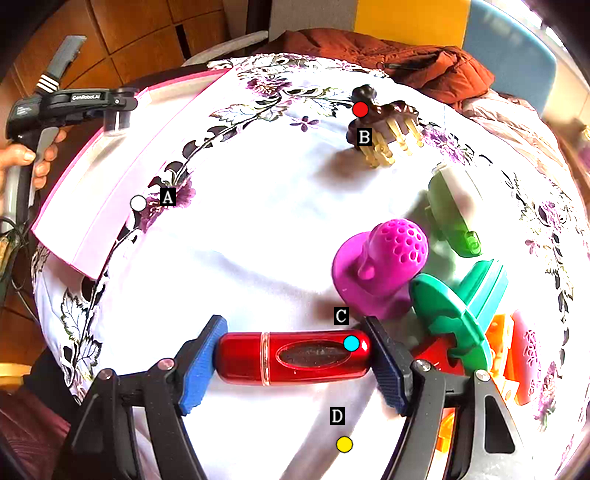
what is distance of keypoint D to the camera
8.7 cm
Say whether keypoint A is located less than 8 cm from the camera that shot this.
No
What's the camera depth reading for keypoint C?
9.2 cm
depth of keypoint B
19.9 cm
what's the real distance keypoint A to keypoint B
23.8 cm
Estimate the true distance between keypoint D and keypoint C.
6.0 cm
